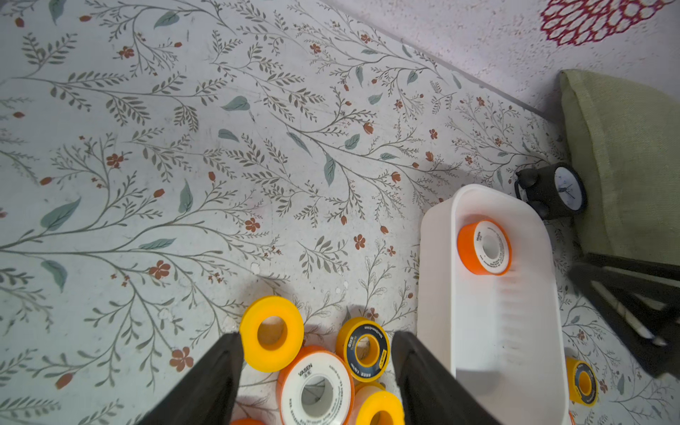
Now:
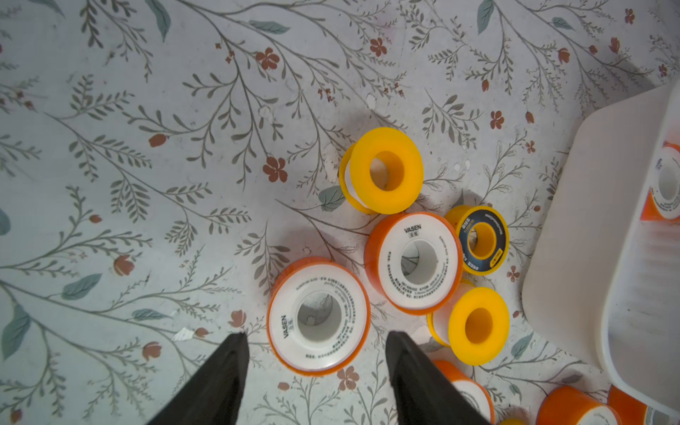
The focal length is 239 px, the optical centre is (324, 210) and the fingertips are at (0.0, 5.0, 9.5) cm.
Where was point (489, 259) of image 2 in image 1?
[377, 362]
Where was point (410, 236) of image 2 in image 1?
[305, 377]
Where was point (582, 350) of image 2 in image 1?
out of view
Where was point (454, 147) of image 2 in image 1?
[332, 276]
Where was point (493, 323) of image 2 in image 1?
[393, 419]
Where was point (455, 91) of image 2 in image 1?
[322, 233]
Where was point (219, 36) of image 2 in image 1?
[114, 268]
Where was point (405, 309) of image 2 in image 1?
out of view
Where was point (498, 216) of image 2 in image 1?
[375, 324]
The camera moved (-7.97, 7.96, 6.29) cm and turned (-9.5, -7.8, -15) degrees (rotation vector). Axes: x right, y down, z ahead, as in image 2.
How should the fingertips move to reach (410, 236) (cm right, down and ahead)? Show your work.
In image 1: (305, 377)
Lens distortion: small
Without the rotation = (305, 377) rotated by (9.5, 7.8, 15) degrees = (304, 317)
Parallax in x = 304 - 410 = -106 px
Pixels from centre = 304 - 324 = -20 px
Depth = (focal length * move right - pixels from centre * move ahead) / parallax = (239 * (-7.97) - (-20) * 6.29) / (-106) = (-1904.83 - (-125.8)) / (-106) = -1779.03 / (-106) = 16.8 cm
Right of the camera = (x - centre x) * depth / focal length = (410 - 324) * 16.8 / 239 = 6.0 cm
Down from the camera = (y - centre y) * depth / focal length = (236 - 210) * 16.8 / 239 = 1.8 cm
Offset = (right, down, depth) - fingertips = (6.0, 1.8, 16.8) - (0.0, 5.0, 9.5) = (6.0, -3.2, 7.3) cm
Between the fingers? no
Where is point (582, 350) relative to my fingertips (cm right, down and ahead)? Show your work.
In image 1: out of view, so can't triangulate
Estimated depth ~ 16.9 cm
Right of the camera ~ 18.4 cm
Down from the camera ~ 9.3 cm
Offset = (right, down, depth) - fingertips = (18.4, 9.3, 16.9) - (0.0, 5.0, 9.5) = (18.4, 4.3, 7.4) cm
Between the fingers? no
